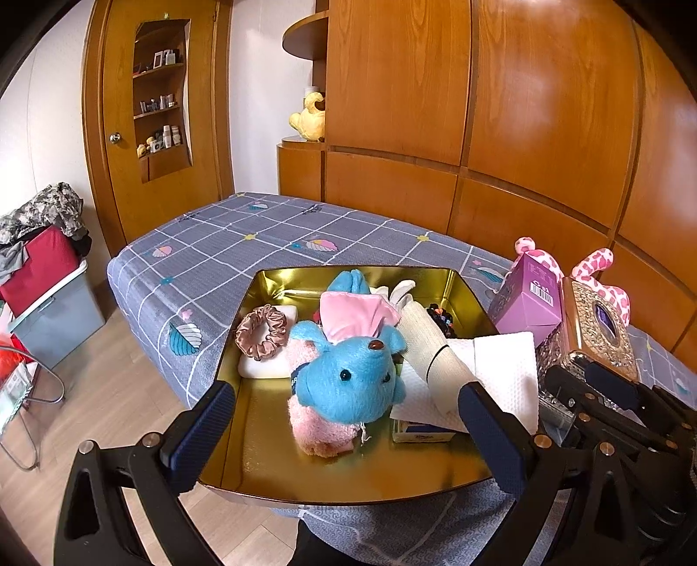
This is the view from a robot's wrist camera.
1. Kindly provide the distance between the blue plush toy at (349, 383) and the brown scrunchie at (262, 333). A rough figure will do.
0.14 metres.
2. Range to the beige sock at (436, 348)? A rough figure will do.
0.21 metres.
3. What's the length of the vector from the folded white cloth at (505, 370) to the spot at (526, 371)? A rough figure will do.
0.02 metres.
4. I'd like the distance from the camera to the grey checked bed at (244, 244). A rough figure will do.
0.52 metres.
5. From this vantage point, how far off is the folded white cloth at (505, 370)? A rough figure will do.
0.20 metres.
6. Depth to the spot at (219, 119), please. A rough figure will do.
1.40 metres.
